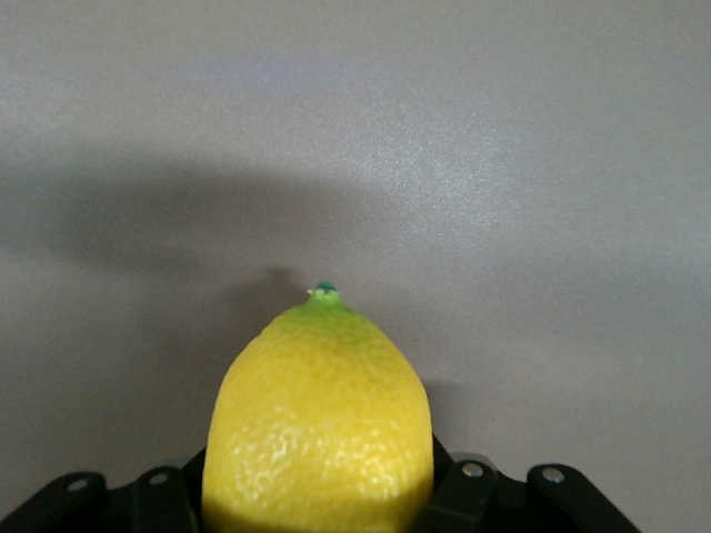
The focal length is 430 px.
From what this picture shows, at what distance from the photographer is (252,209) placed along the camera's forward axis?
0.476 feet

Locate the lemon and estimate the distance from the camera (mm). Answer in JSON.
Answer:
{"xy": [318, 428], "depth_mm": 90}

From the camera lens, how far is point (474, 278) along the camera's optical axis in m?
0.158

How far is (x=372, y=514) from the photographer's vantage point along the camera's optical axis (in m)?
0.087

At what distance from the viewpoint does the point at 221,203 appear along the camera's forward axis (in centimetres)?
14.4

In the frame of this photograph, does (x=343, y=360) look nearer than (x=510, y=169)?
Yes

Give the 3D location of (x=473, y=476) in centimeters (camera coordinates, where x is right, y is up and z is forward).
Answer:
(2.8, -5.2, 10.5)

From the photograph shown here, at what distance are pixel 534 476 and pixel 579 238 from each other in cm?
9.2

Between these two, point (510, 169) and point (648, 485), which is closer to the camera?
point (510, 169)

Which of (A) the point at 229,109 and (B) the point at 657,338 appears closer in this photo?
(A) the point at 229,109

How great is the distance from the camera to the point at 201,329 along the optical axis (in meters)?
0.151

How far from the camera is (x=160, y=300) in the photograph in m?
0.148

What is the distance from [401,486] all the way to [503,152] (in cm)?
11.3

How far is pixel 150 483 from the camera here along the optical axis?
3.95 inches

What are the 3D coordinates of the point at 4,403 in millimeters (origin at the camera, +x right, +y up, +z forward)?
(-123, -47, 149)

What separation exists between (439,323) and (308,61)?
0.332 ft

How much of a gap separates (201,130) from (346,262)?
0.064 metres

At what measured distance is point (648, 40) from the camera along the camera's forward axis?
14.8 cm
